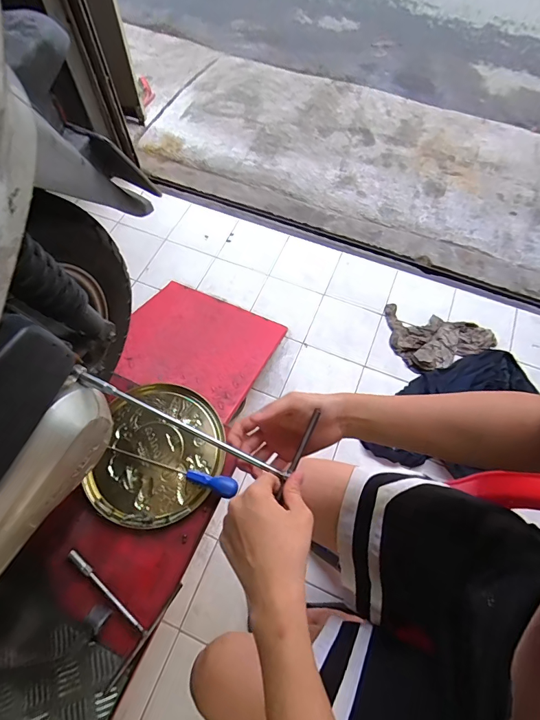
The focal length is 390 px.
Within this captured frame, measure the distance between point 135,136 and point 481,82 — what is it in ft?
6.197

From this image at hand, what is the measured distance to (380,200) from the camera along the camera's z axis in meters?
1.571

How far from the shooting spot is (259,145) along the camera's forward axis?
5.615 feet

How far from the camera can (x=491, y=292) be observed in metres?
1.341

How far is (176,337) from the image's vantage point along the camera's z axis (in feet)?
3.684

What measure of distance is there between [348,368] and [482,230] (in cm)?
84.2

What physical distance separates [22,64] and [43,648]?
2.517 feet

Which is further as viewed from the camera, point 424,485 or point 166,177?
point 166,177

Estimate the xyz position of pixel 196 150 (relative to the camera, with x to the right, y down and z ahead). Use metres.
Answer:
(-0.318, -0.907, 1.674)

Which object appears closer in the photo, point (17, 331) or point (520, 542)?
point (17, 331)

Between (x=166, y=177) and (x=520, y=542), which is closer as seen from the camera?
(x=520, y=542)

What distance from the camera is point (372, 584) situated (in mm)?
557

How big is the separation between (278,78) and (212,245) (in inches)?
53.83

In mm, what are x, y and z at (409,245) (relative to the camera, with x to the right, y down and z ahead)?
(514, -425, 1447)

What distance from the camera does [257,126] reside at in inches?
70.14

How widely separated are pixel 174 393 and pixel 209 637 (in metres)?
0.570

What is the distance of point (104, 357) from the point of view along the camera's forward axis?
667 mm

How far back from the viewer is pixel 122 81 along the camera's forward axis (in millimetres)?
1610

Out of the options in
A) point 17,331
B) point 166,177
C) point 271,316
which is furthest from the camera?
point 166,177

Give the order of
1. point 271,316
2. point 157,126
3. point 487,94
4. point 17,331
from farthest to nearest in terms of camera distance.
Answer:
point 487,94 → point 157,126 → point 271,316 → point 17,331

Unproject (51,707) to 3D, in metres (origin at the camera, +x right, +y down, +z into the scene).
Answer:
(-0.319, 0.508, 0.574)

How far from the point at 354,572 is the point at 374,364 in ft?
2.367

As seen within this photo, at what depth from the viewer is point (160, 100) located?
1.897 m
